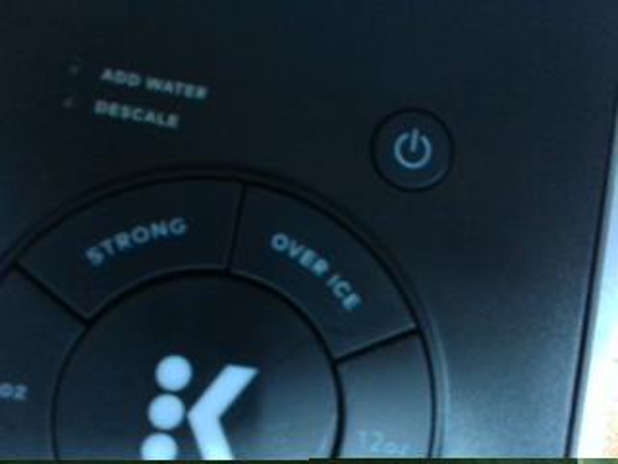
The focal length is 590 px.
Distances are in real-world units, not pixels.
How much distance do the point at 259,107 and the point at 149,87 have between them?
0.62 inches

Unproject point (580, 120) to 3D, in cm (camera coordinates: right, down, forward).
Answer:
(4.0, -1.7, 9.0)

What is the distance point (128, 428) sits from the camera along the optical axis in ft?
0.264

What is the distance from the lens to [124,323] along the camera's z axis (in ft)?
0.266

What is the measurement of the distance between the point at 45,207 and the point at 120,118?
16 millimetres

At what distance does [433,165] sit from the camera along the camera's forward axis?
0.287 feet

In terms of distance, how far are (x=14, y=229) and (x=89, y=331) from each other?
1.7cm

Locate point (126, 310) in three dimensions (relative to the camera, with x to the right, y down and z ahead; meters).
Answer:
(-0.026, 0.011, 0.081)

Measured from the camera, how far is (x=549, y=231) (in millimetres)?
89

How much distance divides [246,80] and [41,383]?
5.0cm

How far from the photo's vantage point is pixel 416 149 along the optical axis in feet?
0.287

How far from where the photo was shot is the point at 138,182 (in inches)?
3.27

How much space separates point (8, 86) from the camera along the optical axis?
0.083m

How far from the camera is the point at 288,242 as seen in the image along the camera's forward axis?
0.084 m
